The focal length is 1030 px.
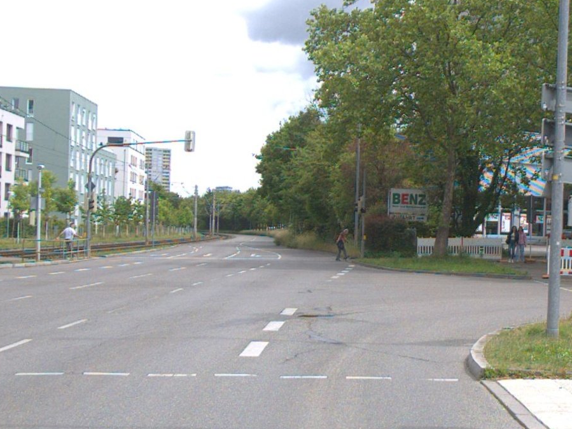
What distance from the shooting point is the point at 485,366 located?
10.9 metres

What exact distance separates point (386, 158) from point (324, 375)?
40.6 meters

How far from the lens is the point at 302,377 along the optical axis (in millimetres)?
10913

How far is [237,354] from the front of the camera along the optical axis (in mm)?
12744

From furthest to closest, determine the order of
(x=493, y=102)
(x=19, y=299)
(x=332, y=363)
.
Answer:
(x=493, y=102), (x=19, y=299), (x=332, y=363)

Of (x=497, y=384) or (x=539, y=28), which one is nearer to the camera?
(x=497, y=384)

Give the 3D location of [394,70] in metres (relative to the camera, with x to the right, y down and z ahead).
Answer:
(5.11, -6.42, 48.16)

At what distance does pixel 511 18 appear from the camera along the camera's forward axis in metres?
44.3

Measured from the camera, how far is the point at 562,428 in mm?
7930

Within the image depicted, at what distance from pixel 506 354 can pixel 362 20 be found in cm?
3347

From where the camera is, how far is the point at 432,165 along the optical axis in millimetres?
49433

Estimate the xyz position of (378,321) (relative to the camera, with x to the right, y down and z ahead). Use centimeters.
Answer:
(157, 172, 1740)

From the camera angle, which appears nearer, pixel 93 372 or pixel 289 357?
pixel 93 372

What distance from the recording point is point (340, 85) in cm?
4261

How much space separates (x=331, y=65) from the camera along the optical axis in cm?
4103

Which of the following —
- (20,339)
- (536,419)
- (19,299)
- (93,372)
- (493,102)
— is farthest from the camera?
(493,102)

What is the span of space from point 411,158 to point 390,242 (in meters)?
7.07

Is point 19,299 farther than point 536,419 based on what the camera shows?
Yes

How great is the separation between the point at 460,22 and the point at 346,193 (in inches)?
755

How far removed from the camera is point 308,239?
7814 centimetres

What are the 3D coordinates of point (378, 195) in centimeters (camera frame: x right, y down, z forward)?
(523, -102, 5772)

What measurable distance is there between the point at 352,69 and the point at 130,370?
104ft

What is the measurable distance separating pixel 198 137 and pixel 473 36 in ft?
52.4
